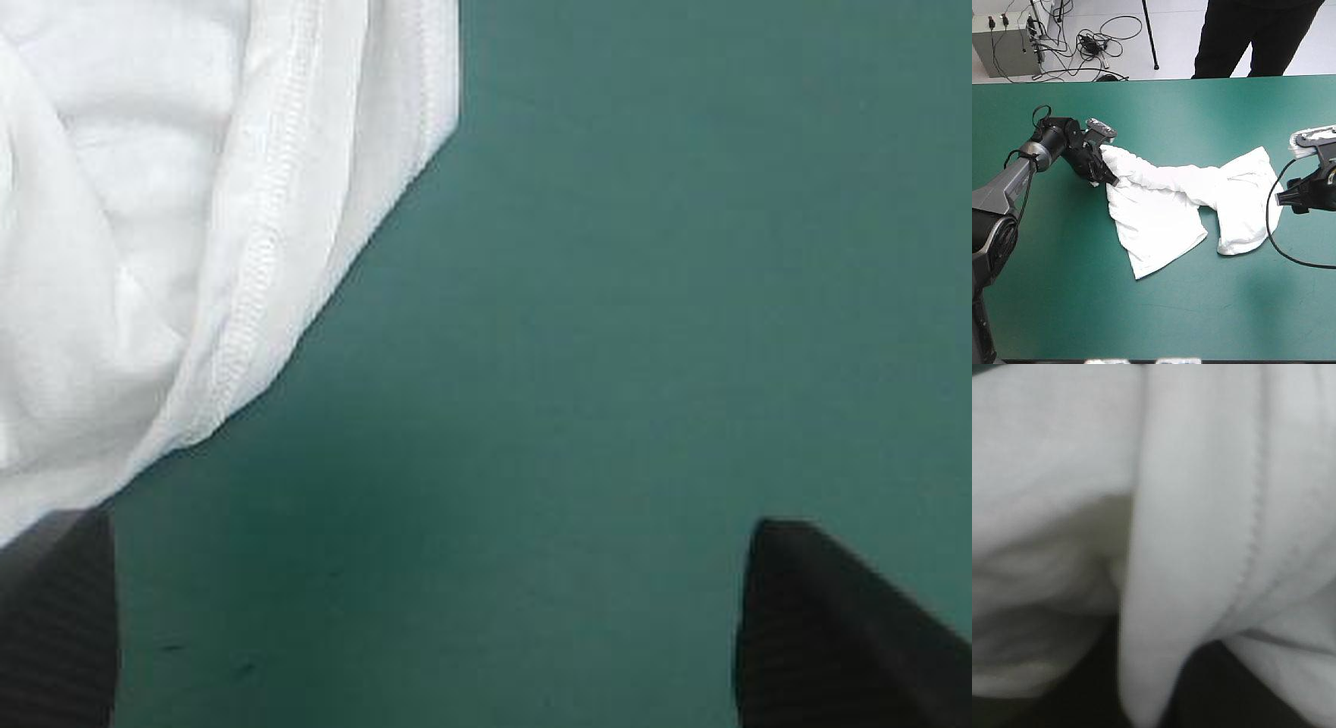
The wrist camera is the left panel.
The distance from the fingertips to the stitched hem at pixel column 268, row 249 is 0.19 m.
